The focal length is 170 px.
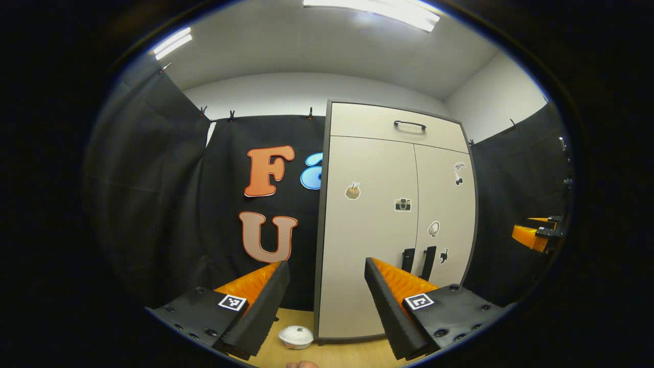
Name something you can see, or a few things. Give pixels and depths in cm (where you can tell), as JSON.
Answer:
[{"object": "small white lidded bowl", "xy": [296, 336]}, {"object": "beige shoe cabinet", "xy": [378, 230], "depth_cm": 40.5}]

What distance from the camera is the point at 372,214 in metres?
0.41

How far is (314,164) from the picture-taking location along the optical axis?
0.79 metres

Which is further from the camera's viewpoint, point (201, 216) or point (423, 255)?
point (201, 216)

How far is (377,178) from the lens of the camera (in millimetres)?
427

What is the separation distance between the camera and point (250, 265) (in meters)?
0.69

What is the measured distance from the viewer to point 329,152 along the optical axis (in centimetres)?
43.4

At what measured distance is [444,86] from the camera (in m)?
1.15

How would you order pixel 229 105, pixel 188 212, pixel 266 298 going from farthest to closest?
pixel 229 105 → pixel 188 212 → pixel 266 298

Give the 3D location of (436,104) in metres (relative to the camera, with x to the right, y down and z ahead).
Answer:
(1.326, -1.136, 1.398)

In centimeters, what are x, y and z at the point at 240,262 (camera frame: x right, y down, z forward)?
(-45.2, 45.4, 68.7)

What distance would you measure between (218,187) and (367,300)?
873 millimetres

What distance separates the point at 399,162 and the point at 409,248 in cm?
28.4

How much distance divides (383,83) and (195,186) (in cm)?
194.5

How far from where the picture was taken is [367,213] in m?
0.41

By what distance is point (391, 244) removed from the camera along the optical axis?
1.307ft

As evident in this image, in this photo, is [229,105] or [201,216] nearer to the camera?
[201,216]

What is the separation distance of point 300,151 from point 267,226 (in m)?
0.45
